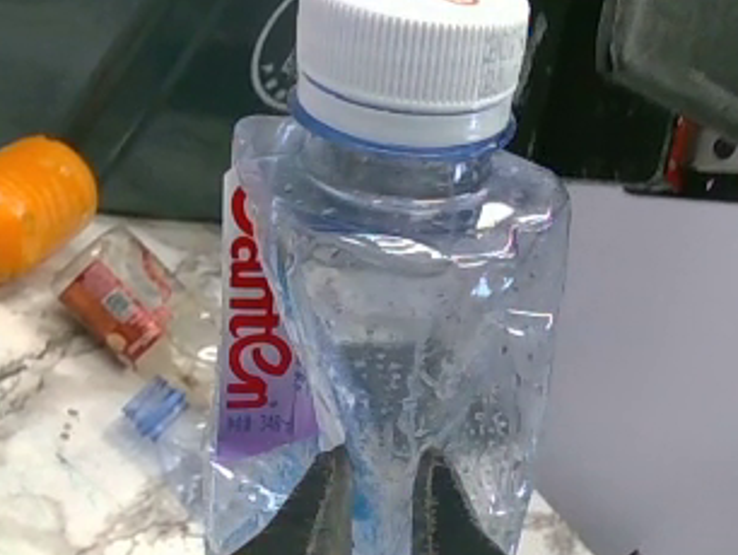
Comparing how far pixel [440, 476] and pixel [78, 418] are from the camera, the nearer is pixel [440, 476].
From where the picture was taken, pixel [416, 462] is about 14 cm away.
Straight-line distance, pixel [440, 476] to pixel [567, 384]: 69 cm.
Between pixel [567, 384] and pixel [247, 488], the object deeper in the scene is pixel [567, 384].
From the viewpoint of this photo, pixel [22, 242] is 53 cm away.
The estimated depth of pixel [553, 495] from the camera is 82 cm.
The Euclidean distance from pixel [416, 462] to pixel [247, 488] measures 5 cm.
